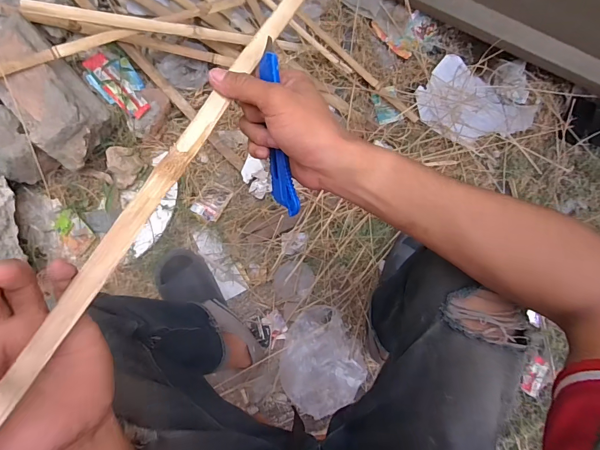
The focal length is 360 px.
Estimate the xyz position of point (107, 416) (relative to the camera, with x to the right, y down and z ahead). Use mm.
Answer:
(-153, 152, 286)

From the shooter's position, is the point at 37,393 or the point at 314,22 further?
the point at 314,22

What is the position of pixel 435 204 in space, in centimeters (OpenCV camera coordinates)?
(11.1, -1.7, 29.5)

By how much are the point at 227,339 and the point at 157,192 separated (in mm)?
481

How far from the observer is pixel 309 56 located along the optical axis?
918 millimetres

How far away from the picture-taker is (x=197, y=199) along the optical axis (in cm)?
87.9

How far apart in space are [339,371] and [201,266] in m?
0.386

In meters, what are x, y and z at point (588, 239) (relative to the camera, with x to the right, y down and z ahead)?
(0.225, 0.012, 0.282)

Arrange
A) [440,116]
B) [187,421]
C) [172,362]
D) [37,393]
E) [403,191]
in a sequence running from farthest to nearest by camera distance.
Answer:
[440,116], [172,362], [187,421], [403,191], [37,393]

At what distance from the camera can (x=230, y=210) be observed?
0.891 metres

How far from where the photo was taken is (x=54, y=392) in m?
0.243

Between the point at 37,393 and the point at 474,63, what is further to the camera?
the point at 474,63

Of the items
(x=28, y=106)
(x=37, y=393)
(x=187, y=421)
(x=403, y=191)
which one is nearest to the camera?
(x=37, y=393)

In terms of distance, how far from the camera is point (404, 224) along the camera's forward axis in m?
0.314

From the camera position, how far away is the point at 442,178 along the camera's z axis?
295 mm

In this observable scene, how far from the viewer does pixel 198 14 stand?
887mm

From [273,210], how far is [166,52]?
49.1cm

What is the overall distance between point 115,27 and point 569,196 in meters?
1.157

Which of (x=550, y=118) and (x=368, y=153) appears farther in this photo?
(x=550, y=118)

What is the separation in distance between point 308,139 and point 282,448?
16.90 inches

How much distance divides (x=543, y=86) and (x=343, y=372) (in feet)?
2.844

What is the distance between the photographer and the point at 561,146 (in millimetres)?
887

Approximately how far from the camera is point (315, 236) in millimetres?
869
